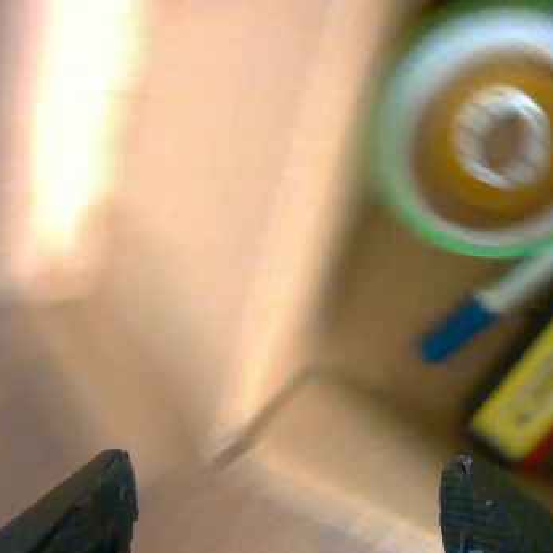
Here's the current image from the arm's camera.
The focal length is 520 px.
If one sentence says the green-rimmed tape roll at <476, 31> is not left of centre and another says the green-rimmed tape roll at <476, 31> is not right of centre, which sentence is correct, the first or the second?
The first
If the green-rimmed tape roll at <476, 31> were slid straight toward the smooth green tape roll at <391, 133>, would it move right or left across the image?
Left
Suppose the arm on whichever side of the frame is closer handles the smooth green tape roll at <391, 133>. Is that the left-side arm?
No
